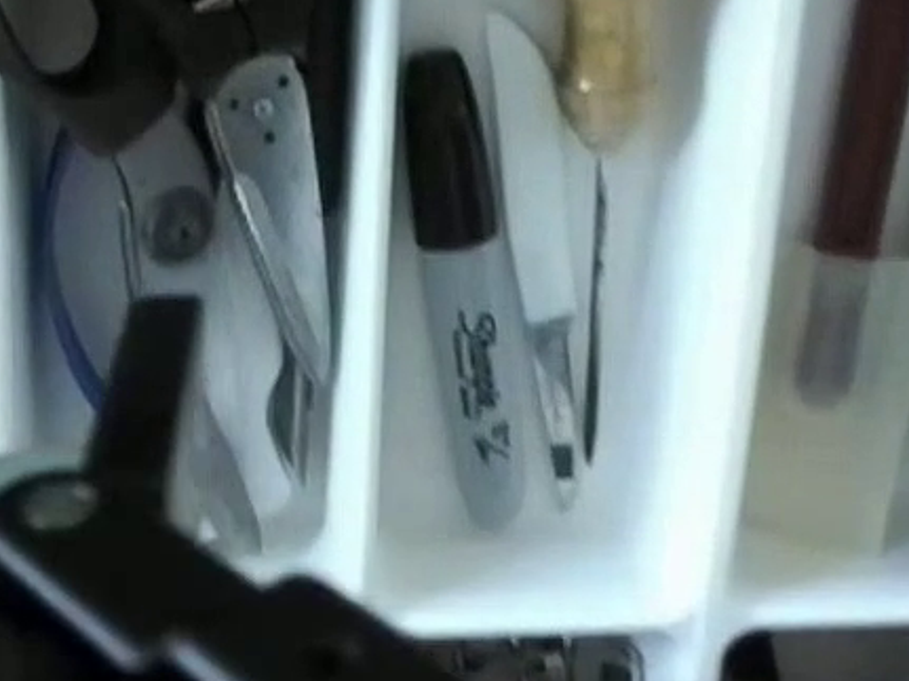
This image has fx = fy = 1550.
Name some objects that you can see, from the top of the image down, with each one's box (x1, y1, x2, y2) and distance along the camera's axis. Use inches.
1. white knife: [485, 11, 584, 510]; 16.1 in
2. black marker: [401, 48, 544, 529]; 16.2 in

